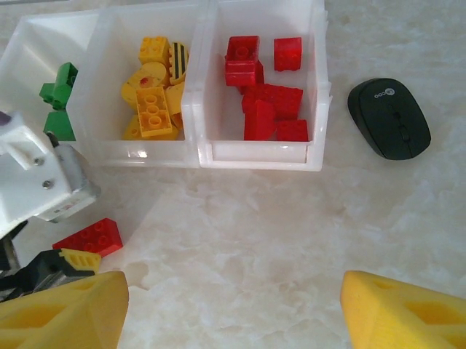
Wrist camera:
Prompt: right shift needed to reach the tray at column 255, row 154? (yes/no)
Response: Yes.

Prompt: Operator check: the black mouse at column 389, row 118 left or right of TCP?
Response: right

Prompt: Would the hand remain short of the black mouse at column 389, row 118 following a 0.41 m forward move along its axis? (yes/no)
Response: No.

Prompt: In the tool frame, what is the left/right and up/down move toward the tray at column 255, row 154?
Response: Right: 0.022 m, down: 0.028 m.

